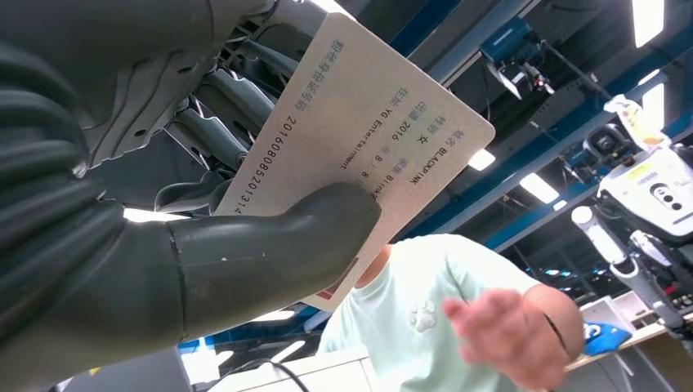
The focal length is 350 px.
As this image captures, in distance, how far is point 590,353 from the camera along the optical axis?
2039 mm

